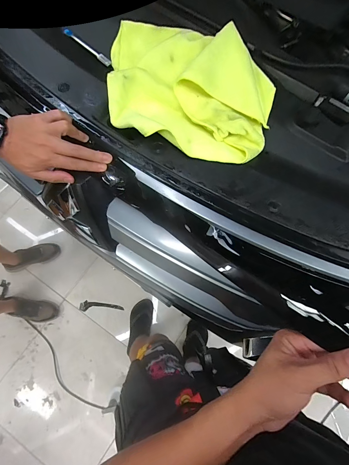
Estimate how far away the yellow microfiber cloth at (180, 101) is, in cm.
41.8
